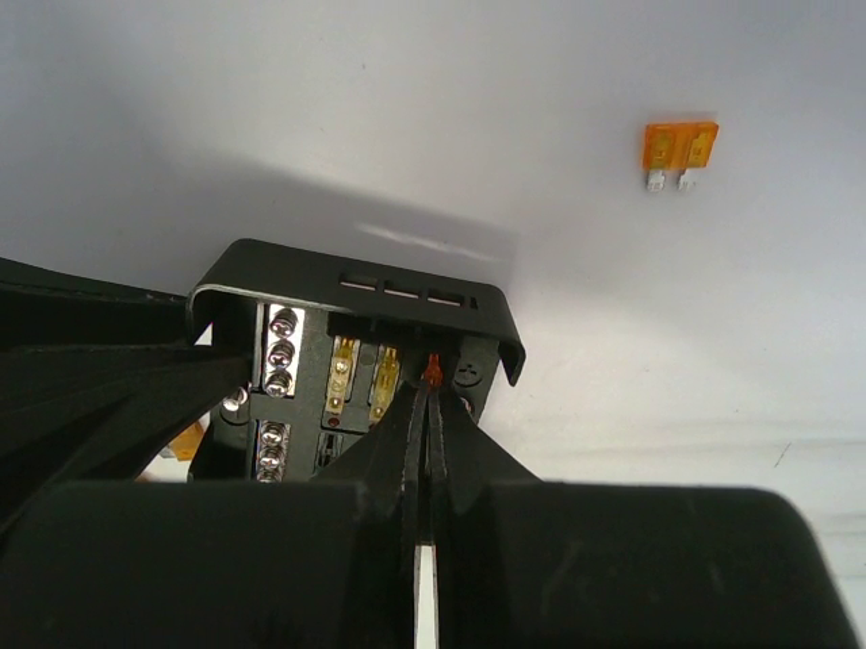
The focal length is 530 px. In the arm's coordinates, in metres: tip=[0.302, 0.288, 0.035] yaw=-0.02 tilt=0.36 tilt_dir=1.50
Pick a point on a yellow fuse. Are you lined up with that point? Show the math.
Yellow fuse: pixel (389, 368)
Going straight down, the gripper lands at: (418, 337)
Gap right in the picture ≈ -0.008 m
Gap up in the picture ≈ 0.007 m, ignoring height (the point only appears below the landing spot because of the viewpoint)
Picture right, in the arm's axes = (cos(yaw), sin(yaw)) = (cos(-0.02), sin(-0.02)) = (1.000, -0.020)
Picture up, in the arm's axes = (-sin(yaw), cos(yaw)) = (0.020, 1.000)
Move = gap right × picture right + gap up × picture up = -0.008 × (1.000, -0.020) + 0.007 × (0.020, 1.000) = (-0.008, 0.007) m
Target = tip + move = (0.302, 0.288) + (-0.008, 0.007) = (0.294, 0.295) m
Length of the move = √((-0.008)² + 0.007²) = 0.011 m
Lined up (within 0.02 m)? 0.011 < 0.02, so yes
